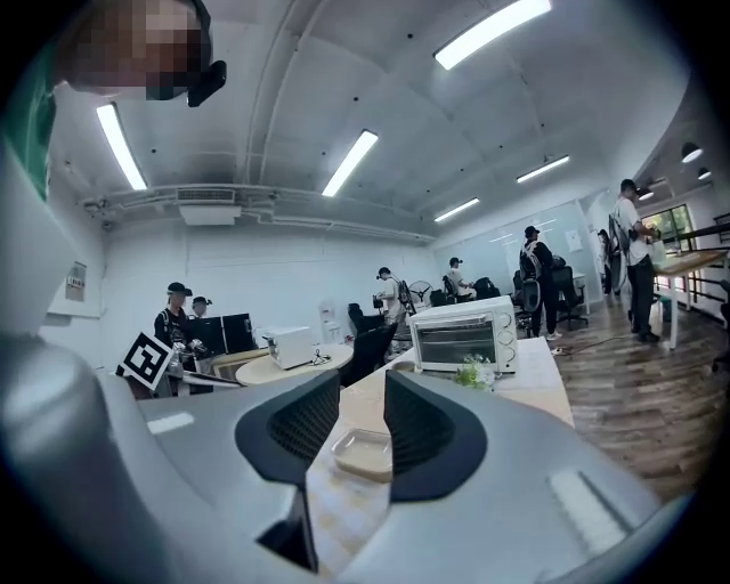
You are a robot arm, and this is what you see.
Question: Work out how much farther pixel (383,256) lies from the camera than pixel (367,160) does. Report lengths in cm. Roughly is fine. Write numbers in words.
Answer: One hundred sixty-eight centimetres.

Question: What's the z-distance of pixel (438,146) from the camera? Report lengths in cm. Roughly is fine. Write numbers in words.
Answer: Two hundred sixty-two centimetres.

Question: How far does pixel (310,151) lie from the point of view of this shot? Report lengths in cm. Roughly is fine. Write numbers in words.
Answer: Two hundred thirty-seven centimetres.

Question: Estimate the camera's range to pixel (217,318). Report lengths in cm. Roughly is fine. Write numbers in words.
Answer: One hundred eighty-four centimetres.

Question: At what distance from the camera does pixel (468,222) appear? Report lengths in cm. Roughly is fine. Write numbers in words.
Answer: Four hundred thirty centimetres.

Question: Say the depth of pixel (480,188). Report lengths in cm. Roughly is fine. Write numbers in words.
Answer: Three hundred seventy-nine centimetres.

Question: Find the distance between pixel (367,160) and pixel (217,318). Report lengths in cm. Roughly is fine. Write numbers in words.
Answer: Three hundred sixty-one centimetres.

